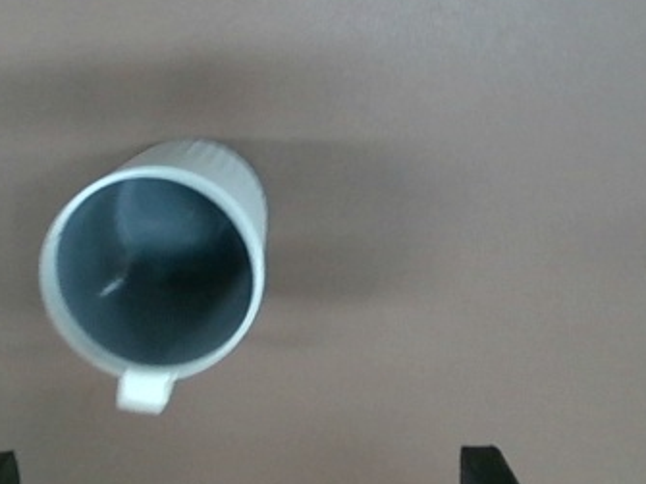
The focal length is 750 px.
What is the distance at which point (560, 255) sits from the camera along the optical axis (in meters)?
0.381

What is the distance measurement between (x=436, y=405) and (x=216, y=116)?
190mm

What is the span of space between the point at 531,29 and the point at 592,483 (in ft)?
0.800

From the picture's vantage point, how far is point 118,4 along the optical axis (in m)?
0.344

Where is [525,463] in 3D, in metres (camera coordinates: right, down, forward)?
(0.108, 0.118, 0.413)

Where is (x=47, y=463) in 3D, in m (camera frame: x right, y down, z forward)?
(-0.151, 0.121, 0.410)

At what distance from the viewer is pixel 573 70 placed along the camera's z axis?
1.167ft

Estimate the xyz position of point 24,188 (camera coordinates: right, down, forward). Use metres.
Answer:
(-0.151, -0.027, 0.368)

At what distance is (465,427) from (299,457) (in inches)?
3.55

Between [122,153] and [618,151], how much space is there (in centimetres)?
24.3

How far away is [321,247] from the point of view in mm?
379

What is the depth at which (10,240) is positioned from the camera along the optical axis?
1.231 ft

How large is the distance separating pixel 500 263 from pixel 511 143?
2.40 inches

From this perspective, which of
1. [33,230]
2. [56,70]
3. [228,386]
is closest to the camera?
[56,70]

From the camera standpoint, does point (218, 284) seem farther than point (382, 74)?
Yes

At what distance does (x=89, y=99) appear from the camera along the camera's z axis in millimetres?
356

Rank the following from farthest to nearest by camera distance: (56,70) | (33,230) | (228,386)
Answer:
(228,386) > (33,230) > (56,70)

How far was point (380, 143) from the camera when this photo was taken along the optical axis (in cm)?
36.4

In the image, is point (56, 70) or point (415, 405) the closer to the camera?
point (56, 70)

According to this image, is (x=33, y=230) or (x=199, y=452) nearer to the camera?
(x=33, y=230)

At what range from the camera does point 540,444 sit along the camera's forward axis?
1.346 feet

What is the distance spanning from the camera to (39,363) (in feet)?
1.294

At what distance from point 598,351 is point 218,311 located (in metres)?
0.199
